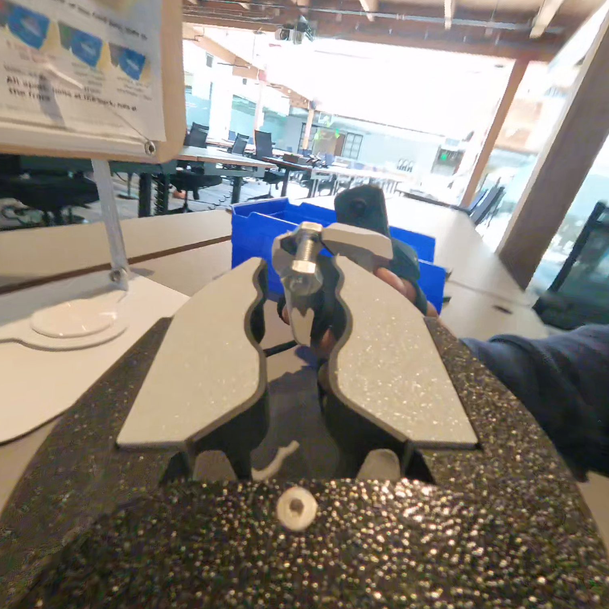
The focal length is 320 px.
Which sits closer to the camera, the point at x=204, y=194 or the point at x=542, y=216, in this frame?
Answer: point at x=542, y=216
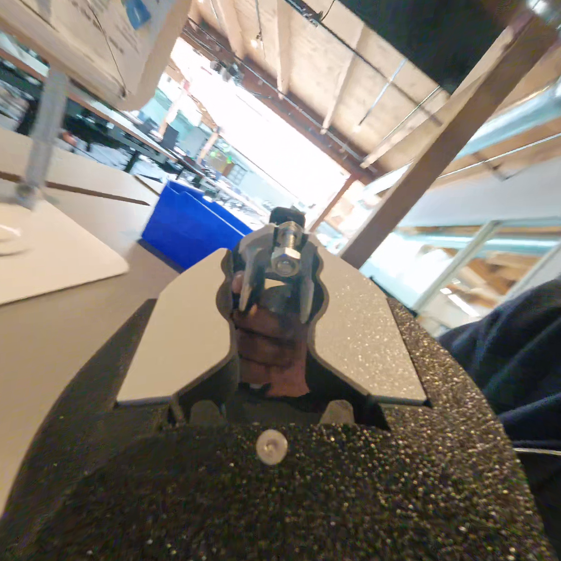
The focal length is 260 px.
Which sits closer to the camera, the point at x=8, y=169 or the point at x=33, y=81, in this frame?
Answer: point at x=8, y=169
